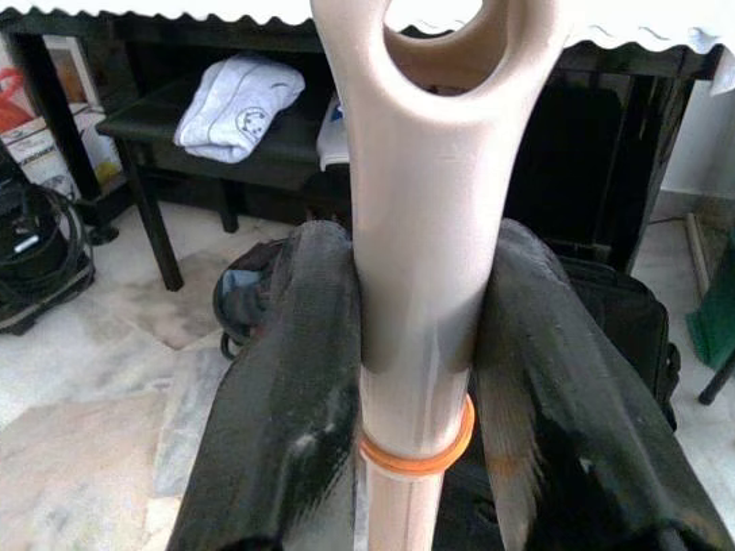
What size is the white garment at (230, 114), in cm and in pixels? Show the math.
Physical size ≈ 21.3 cm
Opposite edges: (203, 156), (268, 59)
Size in pixels = sqrt((268 - 203)^2 + (156 - 59)^2) = 117 px
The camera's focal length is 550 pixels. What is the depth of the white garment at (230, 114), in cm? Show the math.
Distance = focal length * physical size / size in pixels = 550 * 21.3 / 117 = 100.1 cm
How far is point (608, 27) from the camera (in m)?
0.708
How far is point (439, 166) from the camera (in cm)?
6.5
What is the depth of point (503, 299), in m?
0.077
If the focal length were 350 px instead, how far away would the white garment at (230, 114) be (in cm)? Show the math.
Distance = focal length * physical size / size in pixels = 350 * 21.3 / 117 = 63.7 cm
